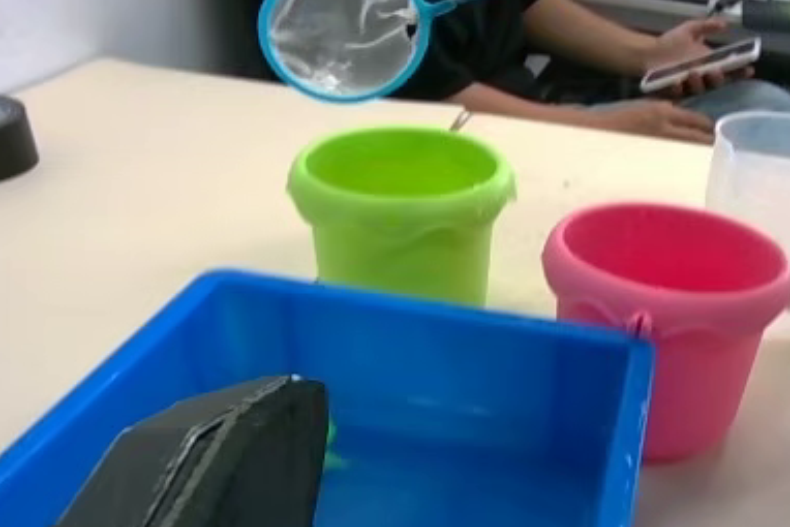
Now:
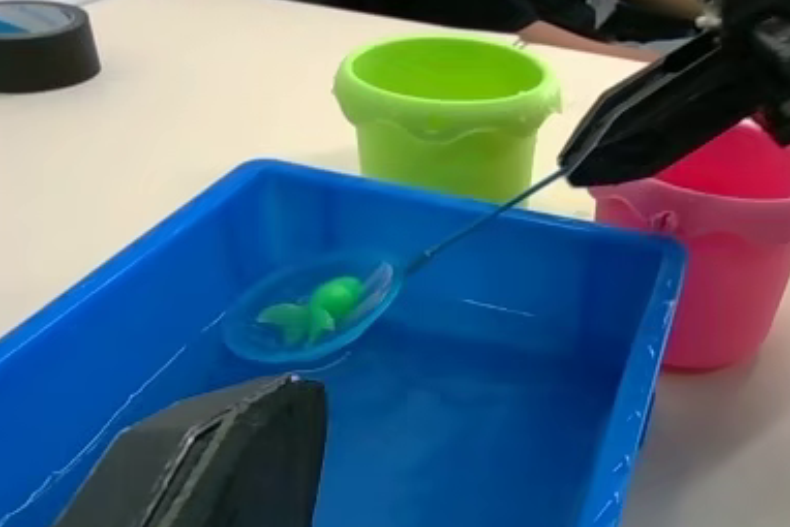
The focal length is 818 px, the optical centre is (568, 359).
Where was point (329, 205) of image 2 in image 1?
[292, 313]
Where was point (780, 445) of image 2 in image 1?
[755, 526]
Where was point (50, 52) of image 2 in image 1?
out of view
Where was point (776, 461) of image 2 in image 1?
out of view
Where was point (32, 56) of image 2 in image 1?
out of view
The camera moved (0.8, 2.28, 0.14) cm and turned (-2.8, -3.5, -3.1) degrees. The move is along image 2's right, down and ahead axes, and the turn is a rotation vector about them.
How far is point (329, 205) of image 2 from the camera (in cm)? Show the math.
Same point in image 1: (292, 313)
Lens distortion: small
Without the rotation = (292, 313) rotated by (2.8, 3.5, 3.1) degrees = (349, 261)
Disparity in y = 261 - 205 = 56 px
Pixels from centre = 261 - 359 = -98 px
Depth = (focal length * move down - pixels from centre * move ahead) / disparity = (818 * 2.28 - (-98) * 0.14) / 56 = (1865.04 - (-13.72)) / 56 = 1878.76 / 56 = 33.5 cm
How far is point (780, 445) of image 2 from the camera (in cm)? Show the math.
Same point in image 1: (755, 526)
Lens distortion: small
Without the rotation = (755, 526) rotated by (2.8, 3.5, 3.1) degrees = (798, 498)
Disparity in y = 498 - 445 = 53 px
Pixels from centre = 498 - 359 = 139 px
Depth = (focal length * move down - pixels from centre * move ahead) / disparity = (818 * 2.28 - 139 * 0.14) / 53 = (1865.04 - 19.46) / 53 = 1845.58 / 53 = 34.8 cm
